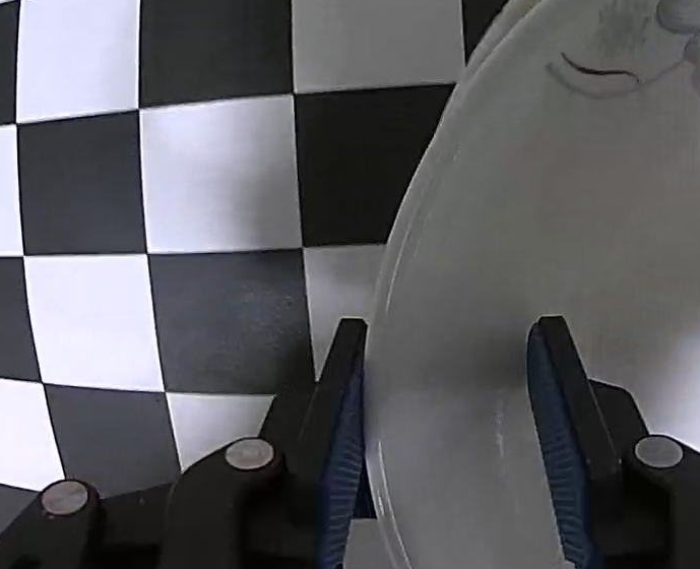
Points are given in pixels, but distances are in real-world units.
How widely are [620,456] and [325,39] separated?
4.34 inches

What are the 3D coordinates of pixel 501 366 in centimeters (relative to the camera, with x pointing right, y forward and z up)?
(3.0, 12.3, -1.7)

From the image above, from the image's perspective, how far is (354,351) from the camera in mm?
113

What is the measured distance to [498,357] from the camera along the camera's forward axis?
12.3 cm

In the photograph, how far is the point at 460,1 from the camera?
132 millimetres

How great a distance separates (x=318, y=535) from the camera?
0.08m

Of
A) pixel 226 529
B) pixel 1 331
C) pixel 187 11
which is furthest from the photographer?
pixel 1 331

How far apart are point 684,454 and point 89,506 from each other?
79 millimetres

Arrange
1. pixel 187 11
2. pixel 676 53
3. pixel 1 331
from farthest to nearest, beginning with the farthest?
1. pixel 1 331
2. pixel 187 11
3. pixel 676 53

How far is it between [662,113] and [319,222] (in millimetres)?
81

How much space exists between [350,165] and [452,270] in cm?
4.2

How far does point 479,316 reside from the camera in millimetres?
119

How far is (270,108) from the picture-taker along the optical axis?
0.14 m

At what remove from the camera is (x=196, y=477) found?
79 mm

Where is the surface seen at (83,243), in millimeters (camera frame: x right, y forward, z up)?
(-71, 154, 8)

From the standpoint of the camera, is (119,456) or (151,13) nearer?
(151,13)

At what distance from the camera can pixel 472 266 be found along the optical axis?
4.56 inches

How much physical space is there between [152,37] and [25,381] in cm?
10.3

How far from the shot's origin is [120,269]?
0.15 m

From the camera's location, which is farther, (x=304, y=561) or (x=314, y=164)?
(x=314, y=164)

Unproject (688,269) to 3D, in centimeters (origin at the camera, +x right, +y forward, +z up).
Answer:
(7.7, 12.7, 0.1)

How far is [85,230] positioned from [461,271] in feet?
0.32

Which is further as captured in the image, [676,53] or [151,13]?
[151,13]
